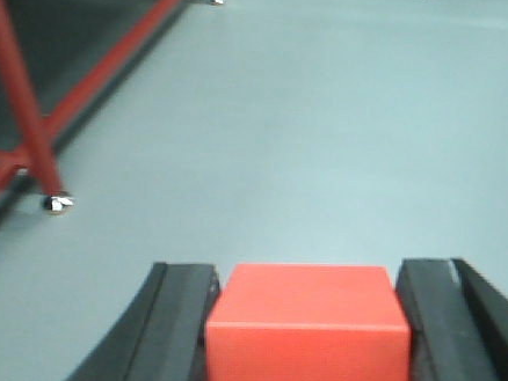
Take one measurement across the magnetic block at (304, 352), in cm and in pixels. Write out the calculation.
Real size: about 3.6 cm
Edge pixels: (205, 352), (409, 352)
Size in the image = 409 - 205 = 204 px
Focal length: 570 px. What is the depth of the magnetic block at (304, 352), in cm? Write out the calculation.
Depth = focal length * real size / size in the image = 570 * 3.6 / 204 = 10.1 cm
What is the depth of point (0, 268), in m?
1.376
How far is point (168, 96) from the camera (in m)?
1.996
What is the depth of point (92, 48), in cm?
225.9
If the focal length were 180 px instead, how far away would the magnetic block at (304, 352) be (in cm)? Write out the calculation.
Depth = focal length * real size / size in the image = 180 * 3.6 / 204 = 3.2 cm
